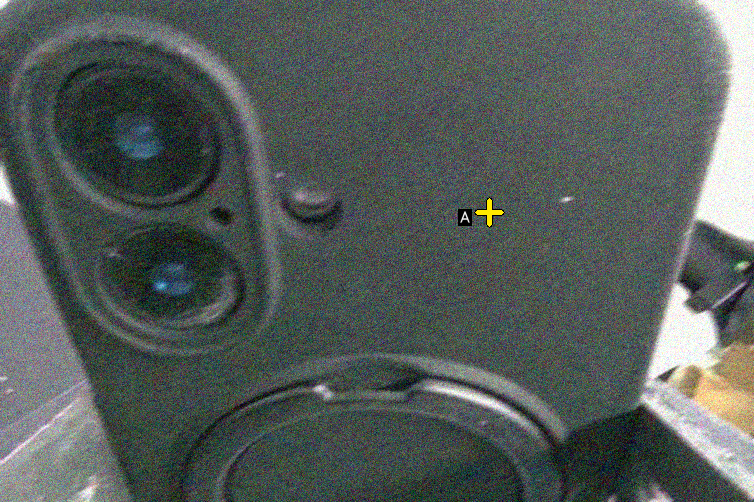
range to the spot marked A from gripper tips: 0.044 meters.
